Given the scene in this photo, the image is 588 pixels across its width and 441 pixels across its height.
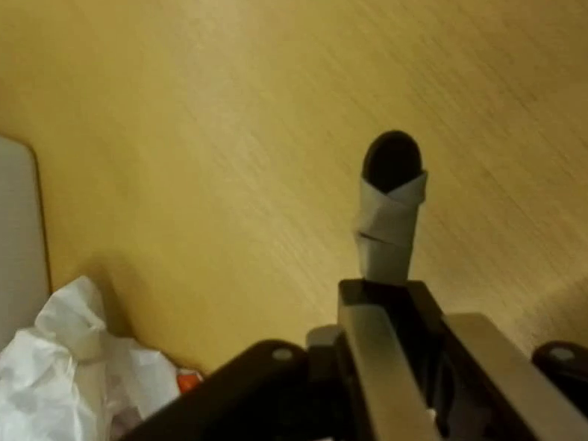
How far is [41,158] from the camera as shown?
1.695 ft

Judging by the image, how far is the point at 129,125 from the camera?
1.404 feet

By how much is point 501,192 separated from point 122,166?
30.0 centimetres

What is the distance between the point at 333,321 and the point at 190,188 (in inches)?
5.68

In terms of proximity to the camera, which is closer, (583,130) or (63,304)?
(583,130)

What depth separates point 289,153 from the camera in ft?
1.118

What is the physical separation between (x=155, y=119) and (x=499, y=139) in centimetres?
24.8

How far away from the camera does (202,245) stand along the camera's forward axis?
0.408m

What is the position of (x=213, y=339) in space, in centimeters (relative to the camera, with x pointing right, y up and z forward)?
(-6.4, -9.4, 42.7)

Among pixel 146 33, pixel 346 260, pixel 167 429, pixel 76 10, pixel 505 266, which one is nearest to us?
pixel 167 429

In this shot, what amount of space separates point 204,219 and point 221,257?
0.031 metres

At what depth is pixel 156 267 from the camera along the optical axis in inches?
17.66

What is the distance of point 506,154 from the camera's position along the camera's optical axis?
265 mm

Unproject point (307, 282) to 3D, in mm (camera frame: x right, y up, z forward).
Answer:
(8, -41, 356)

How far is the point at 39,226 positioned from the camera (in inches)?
20.85

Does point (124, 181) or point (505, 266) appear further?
point (124, 181)

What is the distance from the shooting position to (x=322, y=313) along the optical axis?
0.353 metres
